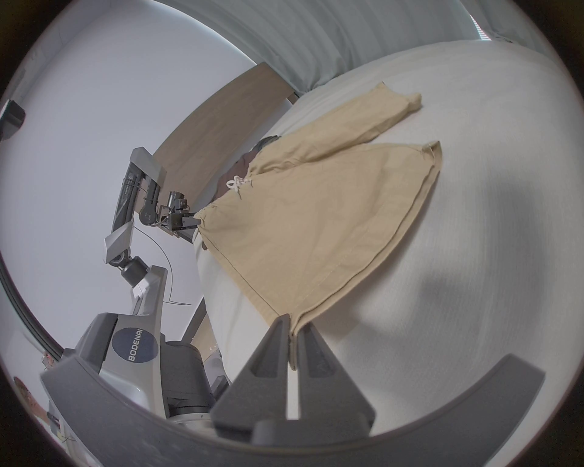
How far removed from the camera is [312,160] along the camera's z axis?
0.936ft

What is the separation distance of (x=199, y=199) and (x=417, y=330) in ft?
3.611

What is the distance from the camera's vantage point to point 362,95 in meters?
0.292

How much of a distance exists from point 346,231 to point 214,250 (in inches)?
9.85

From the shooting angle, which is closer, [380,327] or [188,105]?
[380,327]

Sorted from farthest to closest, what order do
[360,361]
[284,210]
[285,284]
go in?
[284,210] > [285,284] > [360,361]

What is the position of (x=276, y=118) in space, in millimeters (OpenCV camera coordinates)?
(-111, -917, 1082)

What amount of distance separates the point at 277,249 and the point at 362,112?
0.852 feet

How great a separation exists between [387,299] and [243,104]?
1354 millimetres

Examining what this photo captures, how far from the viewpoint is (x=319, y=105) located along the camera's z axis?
0.527 m

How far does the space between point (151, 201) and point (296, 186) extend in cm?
40.3

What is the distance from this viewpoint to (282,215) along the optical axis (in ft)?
0.787

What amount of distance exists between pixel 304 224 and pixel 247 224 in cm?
13.6

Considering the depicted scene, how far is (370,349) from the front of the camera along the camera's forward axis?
0.302 ft

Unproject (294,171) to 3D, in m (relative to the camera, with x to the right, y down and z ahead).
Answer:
(0.008, -0.127, 0.306)

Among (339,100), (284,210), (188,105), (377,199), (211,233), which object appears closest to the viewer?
(377,199)

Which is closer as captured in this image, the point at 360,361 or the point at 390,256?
the point at 360,361

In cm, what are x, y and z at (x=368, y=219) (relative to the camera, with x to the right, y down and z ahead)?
(7.1, -1.3, 13.6)

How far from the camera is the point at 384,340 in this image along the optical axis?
8.9 cm

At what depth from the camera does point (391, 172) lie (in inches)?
5.63

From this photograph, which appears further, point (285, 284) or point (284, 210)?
point (284, 210)

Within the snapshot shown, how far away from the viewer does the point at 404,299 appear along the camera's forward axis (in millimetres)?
95

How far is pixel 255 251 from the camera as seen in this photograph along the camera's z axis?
9.03 inches
